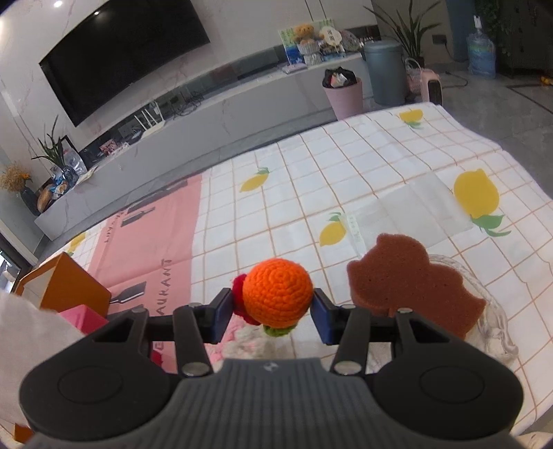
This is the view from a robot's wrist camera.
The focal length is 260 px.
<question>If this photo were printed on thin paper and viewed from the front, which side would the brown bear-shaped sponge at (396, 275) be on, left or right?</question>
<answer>right</answer>
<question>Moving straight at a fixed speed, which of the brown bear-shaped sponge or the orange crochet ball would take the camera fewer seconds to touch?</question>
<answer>the orange crochet ball</answer>
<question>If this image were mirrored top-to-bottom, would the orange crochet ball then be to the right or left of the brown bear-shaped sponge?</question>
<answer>left</answer>
